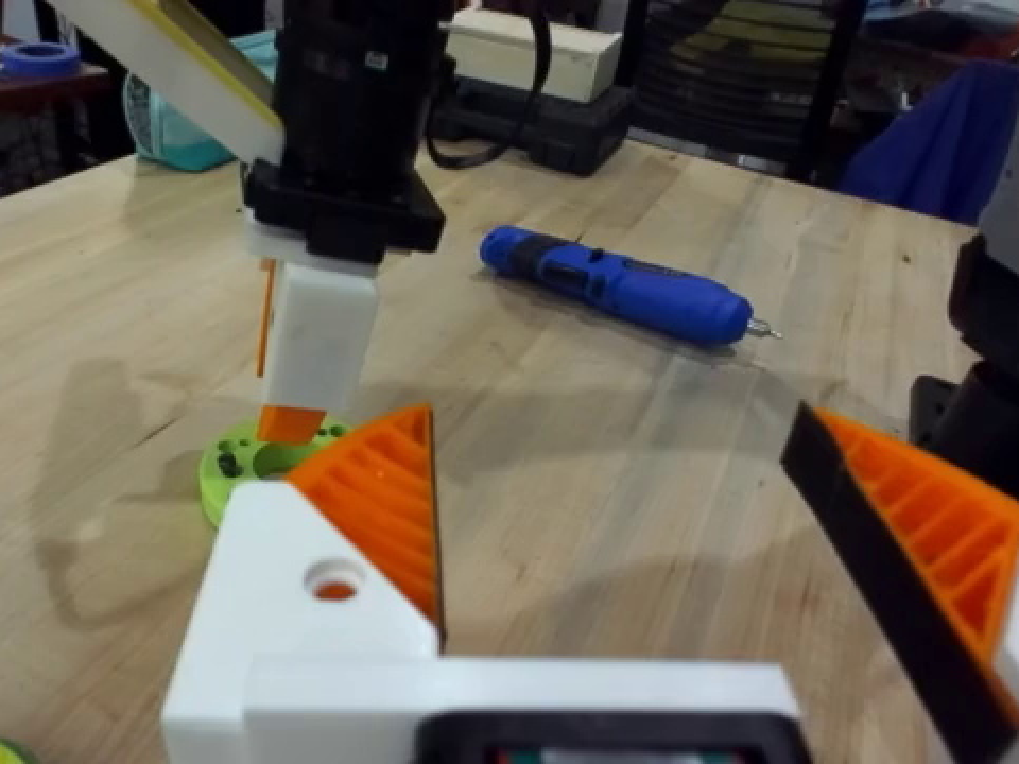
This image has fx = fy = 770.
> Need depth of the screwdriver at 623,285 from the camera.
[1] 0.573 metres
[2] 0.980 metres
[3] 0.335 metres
1
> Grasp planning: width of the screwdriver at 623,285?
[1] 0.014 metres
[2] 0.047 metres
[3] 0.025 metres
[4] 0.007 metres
2
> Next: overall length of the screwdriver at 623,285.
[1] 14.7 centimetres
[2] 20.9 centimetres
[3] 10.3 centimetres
2
